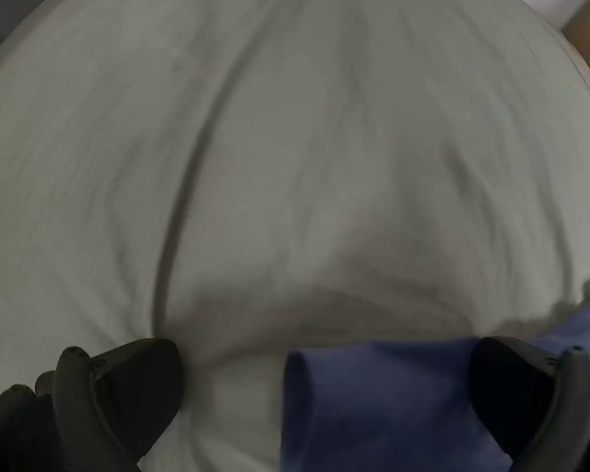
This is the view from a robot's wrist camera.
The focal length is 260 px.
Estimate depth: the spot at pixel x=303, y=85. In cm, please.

About 9.8 cm from the camera.

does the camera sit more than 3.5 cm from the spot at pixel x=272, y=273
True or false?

True.

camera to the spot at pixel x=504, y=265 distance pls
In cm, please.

I'd say 8.2 cm.

